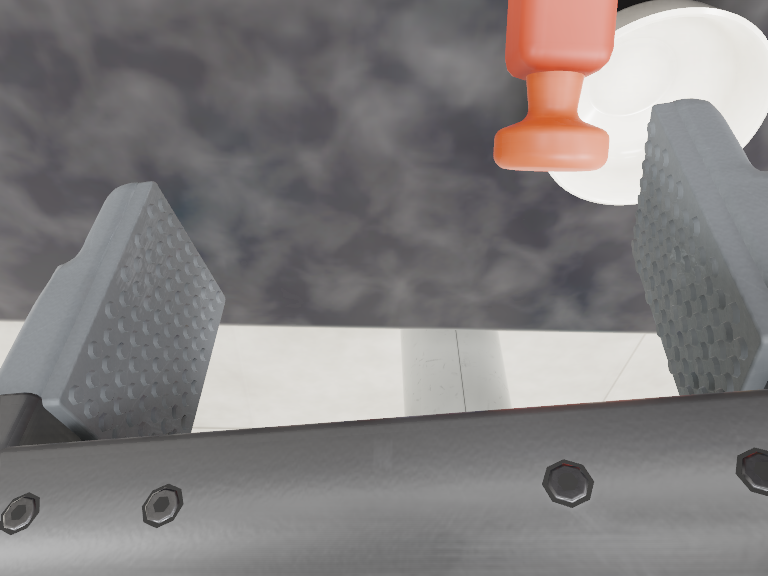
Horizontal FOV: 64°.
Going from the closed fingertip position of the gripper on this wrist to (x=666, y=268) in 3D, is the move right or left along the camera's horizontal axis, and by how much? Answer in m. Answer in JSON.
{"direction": "right", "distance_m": 0.046}

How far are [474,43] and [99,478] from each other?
0.298 meters

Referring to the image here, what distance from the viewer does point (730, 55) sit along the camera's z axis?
30.3cm

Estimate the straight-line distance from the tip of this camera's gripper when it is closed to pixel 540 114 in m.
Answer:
0.066

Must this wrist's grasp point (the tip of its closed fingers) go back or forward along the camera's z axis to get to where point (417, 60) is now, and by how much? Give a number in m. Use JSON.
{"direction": "forward", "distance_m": 0.194}

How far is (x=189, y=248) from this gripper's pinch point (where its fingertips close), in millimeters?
47

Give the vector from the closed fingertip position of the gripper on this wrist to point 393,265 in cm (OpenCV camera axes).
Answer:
(0.3, -0.1, 31.1)

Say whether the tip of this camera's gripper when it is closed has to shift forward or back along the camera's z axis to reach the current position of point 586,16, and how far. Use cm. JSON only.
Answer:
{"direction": "forward", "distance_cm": 3.0}

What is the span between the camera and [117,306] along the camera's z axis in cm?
10.6

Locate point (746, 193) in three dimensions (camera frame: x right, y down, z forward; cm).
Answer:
(5.2, -1.4, 8.9)

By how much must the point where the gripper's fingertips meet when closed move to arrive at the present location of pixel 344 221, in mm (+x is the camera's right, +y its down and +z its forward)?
(-30, -29, 278)

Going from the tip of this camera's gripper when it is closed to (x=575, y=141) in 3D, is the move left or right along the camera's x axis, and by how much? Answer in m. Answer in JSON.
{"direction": "right", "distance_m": 0.046}

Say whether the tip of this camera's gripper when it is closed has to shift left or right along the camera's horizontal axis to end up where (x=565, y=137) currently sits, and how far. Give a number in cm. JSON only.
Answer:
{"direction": "right", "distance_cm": 4.4}

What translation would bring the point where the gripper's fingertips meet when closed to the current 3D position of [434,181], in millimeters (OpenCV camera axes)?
(27, -51, 254)

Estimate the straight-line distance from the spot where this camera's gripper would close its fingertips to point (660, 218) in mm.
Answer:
50

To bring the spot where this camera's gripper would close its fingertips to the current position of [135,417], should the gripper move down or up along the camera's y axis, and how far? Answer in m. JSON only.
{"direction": "down", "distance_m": 0.038}

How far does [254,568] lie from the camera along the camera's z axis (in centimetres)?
6.1

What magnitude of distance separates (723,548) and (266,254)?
395mm

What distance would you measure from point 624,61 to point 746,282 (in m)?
0.277

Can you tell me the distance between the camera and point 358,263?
43.9 centimetres
